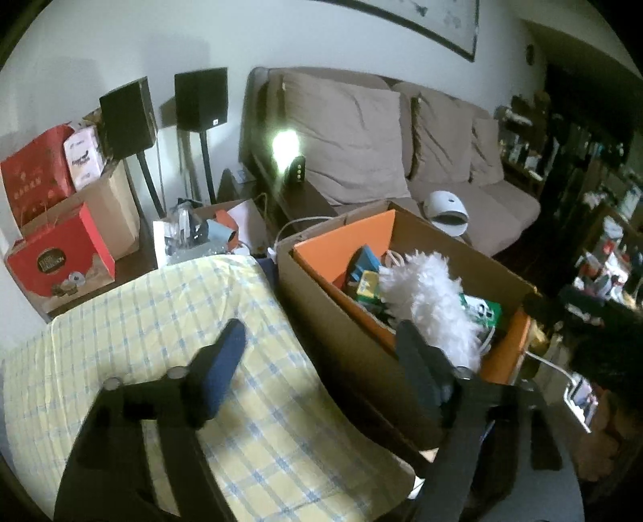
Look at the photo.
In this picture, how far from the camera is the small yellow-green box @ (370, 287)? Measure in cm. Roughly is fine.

34 cm

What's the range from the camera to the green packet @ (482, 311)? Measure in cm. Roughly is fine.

30 cm

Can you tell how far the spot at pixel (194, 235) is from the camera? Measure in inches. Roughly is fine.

24 in

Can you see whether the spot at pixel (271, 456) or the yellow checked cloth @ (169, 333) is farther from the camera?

the yellow checked cloth @ (169, 333)

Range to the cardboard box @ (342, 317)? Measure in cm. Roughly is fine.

26 cm

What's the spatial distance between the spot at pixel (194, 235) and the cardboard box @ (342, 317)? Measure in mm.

527 mm

